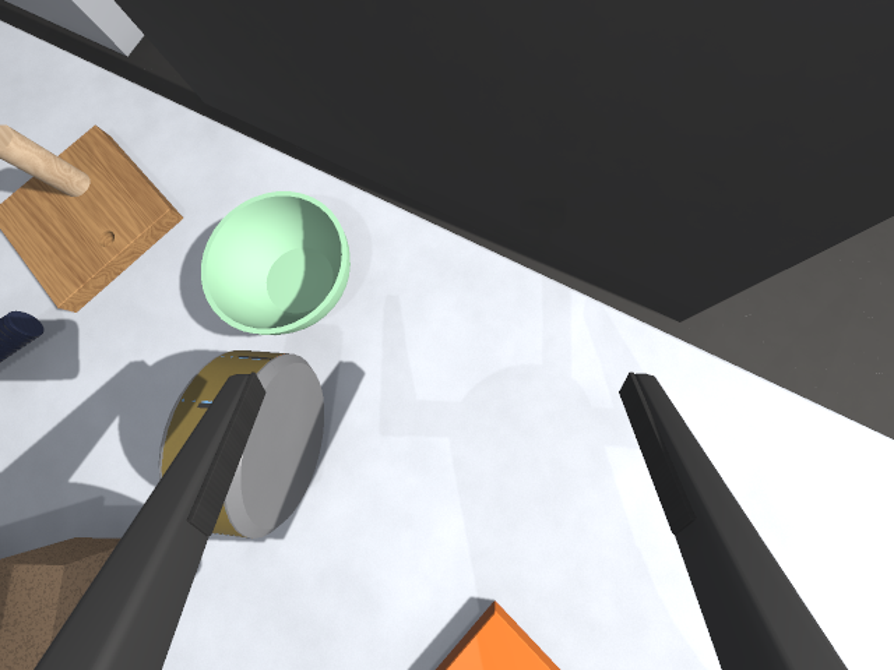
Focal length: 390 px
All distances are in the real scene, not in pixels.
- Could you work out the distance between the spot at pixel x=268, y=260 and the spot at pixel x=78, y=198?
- 15cm.
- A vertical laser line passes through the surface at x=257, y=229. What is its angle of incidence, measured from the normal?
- 64 deg.
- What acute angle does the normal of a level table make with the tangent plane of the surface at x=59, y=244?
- 90 deg.
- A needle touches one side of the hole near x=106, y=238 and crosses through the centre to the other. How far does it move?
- 1cm.
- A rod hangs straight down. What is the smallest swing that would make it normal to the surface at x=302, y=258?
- 0 deg.
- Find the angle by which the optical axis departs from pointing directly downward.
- 13 deg.
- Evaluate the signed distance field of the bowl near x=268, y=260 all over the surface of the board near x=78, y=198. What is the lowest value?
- 6cm.
